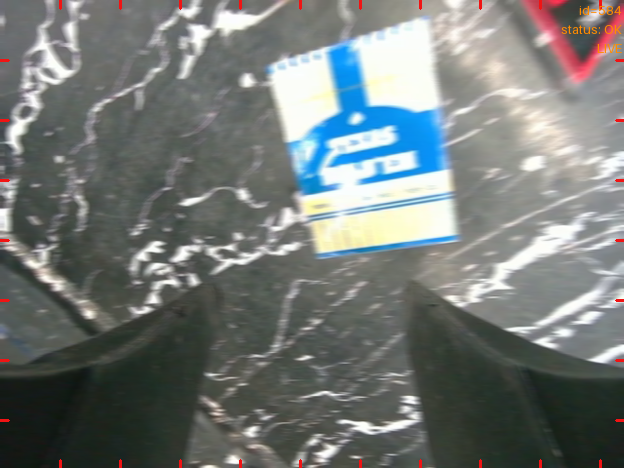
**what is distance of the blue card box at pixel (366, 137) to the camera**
16.0 cm.

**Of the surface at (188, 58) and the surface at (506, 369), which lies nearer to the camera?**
The surface at (506, 369).

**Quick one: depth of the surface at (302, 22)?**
16.9 cm.

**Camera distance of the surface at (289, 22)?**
17.0 cm.

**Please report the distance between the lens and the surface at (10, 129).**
23.1 cm.

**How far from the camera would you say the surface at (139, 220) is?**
23.2 cm.

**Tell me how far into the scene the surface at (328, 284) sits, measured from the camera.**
21.6 cm.

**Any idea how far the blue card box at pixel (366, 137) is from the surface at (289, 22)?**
6.4 cm.

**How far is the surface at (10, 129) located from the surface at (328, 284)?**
21.5 cm.

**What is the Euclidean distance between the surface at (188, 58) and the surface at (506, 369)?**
19.0 cm.

